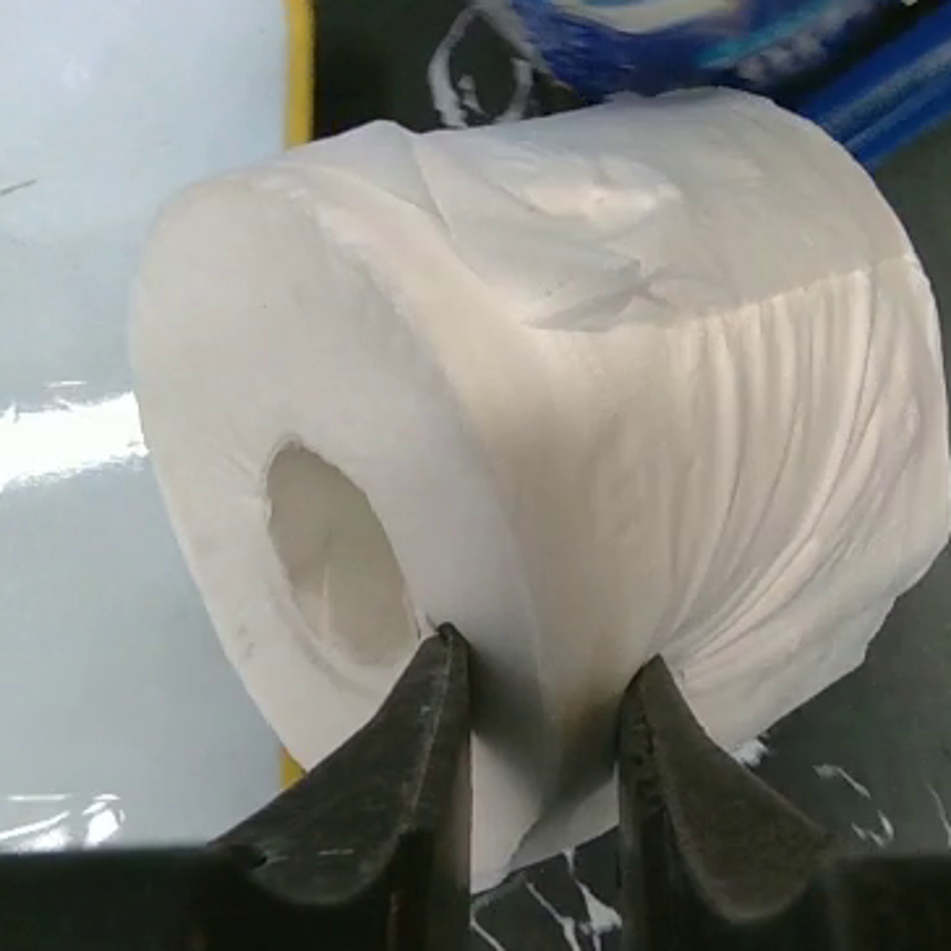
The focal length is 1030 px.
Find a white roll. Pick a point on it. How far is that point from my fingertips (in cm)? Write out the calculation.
Where the fingertips would meet: at (550, 675), depth ≈ 14.9 cm
White roll: at (573, 387), depth ≈ 13.0 cm
Forward = object depth - fingertip depth = 13.0 - 14.9 = -1.9 cm
Right of the fingertips ≈ 0.3 cm
Down from the fingertips ≈ -3.9 cm
Total distance = √(forward² + right² + down²) = √((-1.9)² + 0.3² + (-3.9)²) = 4.3 cm
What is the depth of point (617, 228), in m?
0.143
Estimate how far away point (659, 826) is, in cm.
9.2
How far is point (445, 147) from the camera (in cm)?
14.3
